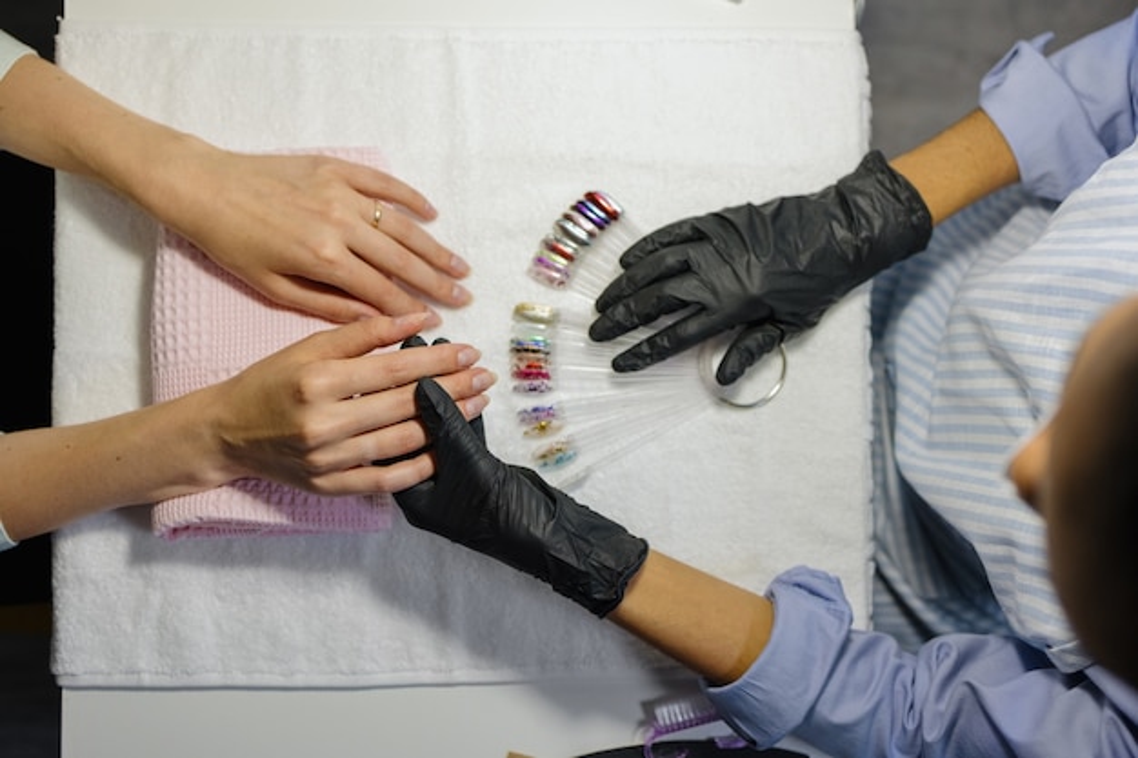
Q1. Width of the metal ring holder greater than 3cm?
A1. yes

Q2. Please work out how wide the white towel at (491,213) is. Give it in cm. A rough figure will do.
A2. 53cm

